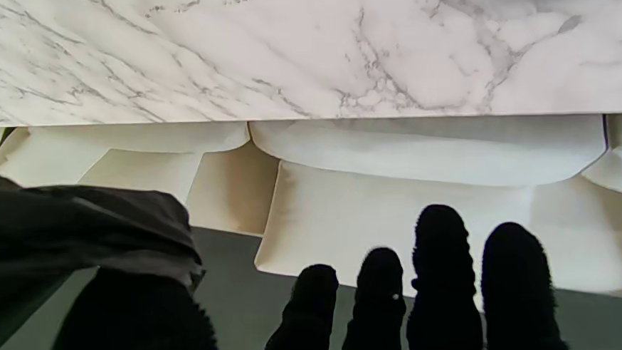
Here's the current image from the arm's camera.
Measured from the camera, the spot at pixel (612, 41) is 21 centimetres away.
From the lens, the spot at pixel (28, 157) is about 68 centimetres away.
In the comparison between the spot at pixel (580, 168) and the spot at pixel (215, 206), the closer to the camera is the spot at pixel (580, 168).
The straight-line distance between the spot at pixel (418, 15) and the spot at pixel (580, 168) is 29 centimetres.
The spot at pixel (108, 55) has a depth from the camera of 35 centimetres.
The 3D distance between the spot at pixel (612, 41) and the spot at pixel (215, 206) comes to 45 centimetres.
